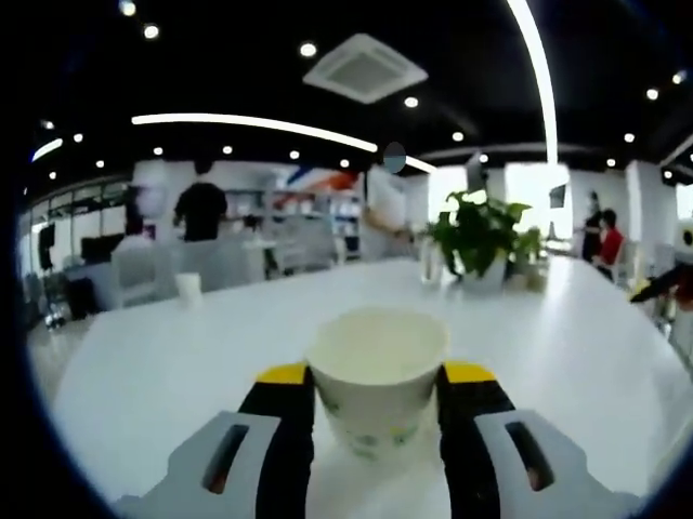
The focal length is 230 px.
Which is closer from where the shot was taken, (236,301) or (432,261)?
(236,301)

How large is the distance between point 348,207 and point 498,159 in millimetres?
4159

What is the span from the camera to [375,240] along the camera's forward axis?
4.621 ft

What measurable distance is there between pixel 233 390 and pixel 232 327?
8.55 inches

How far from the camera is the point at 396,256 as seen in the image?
4.526 ft

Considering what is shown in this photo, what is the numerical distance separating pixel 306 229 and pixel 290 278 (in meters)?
1.712

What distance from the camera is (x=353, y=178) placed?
6253mm

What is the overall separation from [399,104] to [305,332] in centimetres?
368.9

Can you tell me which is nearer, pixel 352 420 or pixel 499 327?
pixel 352 420

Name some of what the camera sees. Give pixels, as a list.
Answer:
- white table (162, 368)
- paper cup (377, 373)

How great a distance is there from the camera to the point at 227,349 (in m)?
0.322

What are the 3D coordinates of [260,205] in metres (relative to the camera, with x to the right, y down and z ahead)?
(-2.360, -1.276, 4.464)

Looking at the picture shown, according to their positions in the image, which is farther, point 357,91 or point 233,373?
point 357,91

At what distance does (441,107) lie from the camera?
2.929 meters

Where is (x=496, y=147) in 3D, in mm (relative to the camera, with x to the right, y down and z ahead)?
(2671, -2487, 3887)

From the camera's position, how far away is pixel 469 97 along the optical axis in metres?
2.479

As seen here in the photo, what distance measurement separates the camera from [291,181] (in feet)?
16.319

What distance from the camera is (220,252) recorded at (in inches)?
33.39
